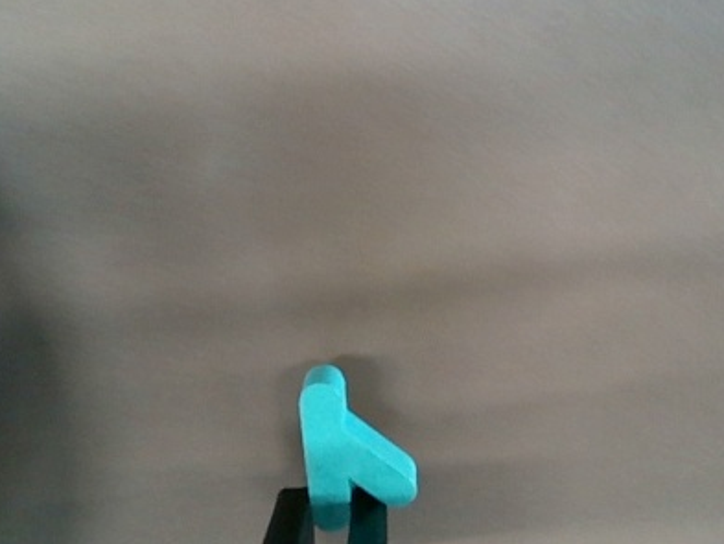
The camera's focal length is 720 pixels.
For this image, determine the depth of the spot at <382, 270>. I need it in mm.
It's about 145 mm away.
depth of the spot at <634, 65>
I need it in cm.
Roughly 13.2 cm.
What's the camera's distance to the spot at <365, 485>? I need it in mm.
Roughly 147 mm.
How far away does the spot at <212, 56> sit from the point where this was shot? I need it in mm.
Roughly 131 mm.
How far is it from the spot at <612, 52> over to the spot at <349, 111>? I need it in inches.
~2.0 in
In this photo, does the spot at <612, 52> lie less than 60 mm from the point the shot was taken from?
No.
